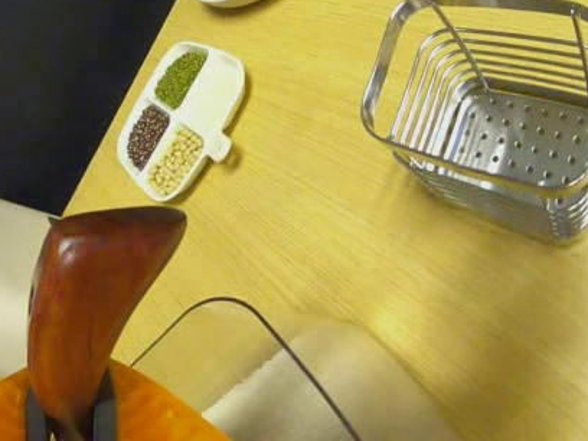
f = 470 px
### Say which is more distant from the camera: the spot at (415,68) or the spot at (147,420).
The spot at (415,68)

### What's the depth to the table seen at (438,312)?
9.8 inches

### Please determine how far apart the spot at (124,2) and the spot at (350,371) are.
24.8 inches

### How far does the spot at (350,371) lie from the point of view of this shot?
10.1 inches

### Would the spot at (154,51) be farther from the viewpoint than the spot at (87,348)?
Yes

